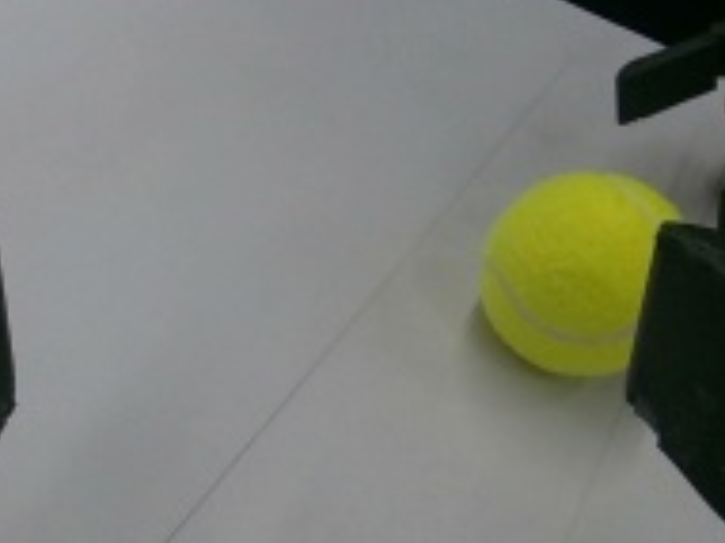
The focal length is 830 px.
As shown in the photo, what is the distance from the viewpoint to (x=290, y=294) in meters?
0.28

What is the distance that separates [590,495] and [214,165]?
0.18 m

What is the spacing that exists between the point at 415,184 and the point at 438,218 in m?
0.02

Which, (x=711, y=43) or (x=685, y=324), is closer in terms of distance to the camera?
(x=685, y=324)

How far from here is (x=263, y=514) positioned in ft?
0.73

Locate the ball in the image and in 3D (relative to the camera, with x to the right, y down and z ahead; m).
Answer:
[578,271], at (0.063, 0.001, 0.252)

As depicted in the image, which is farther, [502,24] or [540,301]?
[502,24]

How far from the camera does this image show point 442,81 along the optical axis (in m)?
0.41

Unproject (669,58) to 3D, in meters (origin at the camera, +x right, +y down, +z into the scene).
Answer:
(0.118, -0.082, 0.344)

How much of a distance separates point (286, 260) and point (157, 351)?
6.5 centimetres

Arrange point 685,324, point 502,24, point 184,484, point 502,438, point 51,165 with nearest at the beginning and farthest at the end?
point 685,324 < point 184,484 < point 502,438 < point 51,165 < point 502,24

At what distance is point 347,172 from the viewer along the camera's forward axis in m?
0.34

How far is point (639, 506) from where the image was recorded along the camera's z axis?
0.26 metres

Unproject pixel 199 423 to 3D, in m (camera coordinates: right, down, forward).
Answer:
(-0.048, 0.045, 0.237)

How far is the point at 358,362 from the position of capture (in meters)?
0.27

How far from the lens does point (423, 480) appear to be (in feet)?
0.81

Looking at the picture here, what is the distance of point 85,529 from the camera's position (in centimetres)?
20.4

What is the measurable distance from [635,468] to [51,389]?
0.19 m
